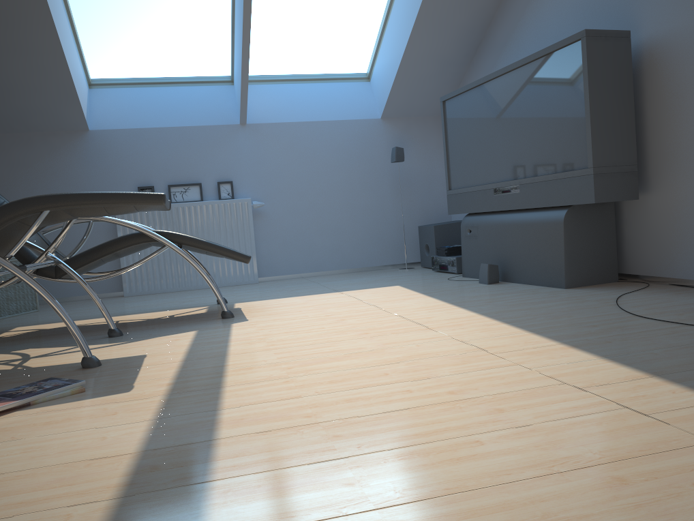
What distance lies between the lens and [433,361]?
2.09 m

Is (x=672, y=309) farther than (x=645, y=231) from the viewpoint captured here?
No

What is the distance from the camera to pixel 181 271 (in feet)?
18.0

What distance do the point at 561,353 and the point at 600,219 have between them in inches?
74.9

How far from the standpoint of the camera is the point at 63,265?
3.12 meters

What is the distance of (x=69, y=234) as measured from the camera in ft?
17.6

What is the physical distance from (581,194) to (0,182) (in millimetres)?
4688

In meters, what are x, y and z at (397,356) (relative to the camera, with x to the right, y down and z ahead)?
(0.18, 0.35, 2.20)

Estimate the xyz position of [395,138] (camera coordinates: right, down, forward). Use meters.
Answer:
(0.48, -1.22, 6.06)

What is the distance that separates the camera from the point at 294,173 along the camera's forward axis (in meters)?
5.83

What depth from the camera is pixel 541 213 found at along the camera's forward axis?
3.81m

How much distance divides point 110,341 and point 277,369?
1.31m

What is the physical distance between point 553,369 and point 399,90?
4283mm

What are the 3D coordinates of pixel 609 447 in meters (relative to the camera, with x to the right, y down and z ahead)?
(0.54, 0.38, 1.23)

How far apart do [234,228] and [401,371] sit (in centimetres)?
387

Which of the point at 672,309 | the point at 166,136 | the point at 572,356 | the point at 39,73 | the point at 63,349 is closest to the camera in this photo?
the point at 572,356

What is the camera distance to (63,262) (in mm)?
3128

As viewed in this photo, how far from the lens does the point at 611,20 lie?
3687mm

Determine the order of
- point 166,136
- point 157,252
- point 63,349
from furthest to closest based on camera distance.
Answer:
point 166,136
point 157,252
point 63,349

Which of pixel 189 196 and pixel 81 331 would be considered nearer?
pixel 81 331

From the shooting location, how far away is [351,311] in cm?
338

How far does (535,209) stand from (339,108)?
106 inches

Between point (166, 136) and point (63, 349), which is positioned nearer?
point (63, 349)
